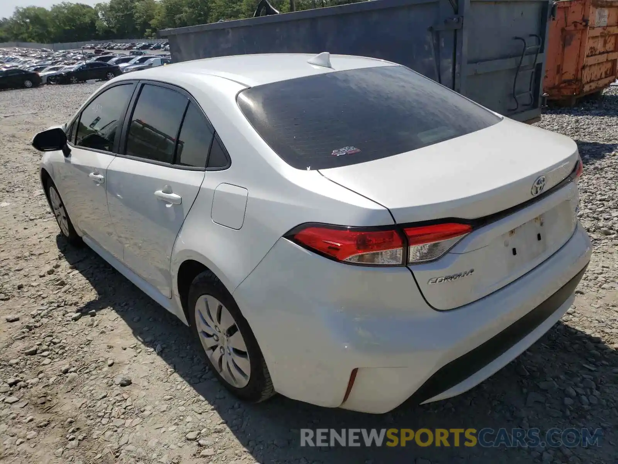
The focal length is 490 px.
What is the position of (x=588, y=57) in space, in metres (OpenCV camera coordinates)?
(5.48, -3.43, 9.66)

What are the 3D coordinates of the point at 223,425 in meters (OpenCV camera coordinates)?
(-0.43, 0.97, 2.46)

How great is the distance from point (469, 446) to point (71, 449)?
1912mm

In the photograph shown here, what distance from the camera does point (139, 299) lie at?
376cm

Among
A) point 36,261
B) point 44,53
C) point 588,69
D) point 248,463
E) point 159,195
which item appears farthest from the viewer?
point 44,53

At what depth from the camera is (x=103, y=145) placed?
339 centimetres

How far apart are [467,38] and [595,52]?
639cm

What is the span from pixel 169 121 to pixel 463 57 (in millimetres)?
3652

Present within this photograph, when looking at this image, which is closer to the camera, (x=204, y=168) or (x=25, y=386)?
(x=204, y=168)

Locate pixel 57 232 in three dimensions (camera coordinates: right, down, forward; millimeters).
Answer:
(-2682, 2, 5254)

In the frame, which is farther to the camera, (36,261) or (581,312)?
(36,261)

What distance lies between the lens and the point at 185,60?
8625 millimetres

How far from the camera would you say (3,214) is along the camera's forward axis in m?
6.05

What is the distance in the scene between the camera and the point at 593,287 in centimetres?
335

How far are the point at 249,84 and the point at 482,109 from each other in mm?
1354

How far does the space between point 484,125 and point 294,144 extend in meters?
1.08

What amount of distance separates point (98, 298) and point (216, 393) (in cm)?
163

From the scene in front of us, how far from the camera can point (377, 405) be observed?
1.92 meters

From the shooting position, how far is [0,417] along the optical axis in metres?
2.69

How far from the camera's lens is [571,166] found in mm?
2268

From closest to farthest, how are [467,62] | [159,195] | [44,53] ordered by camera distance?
[159,195] → [467,62] → [44,53]

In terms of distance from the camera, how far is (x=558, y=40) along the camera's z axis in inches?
372
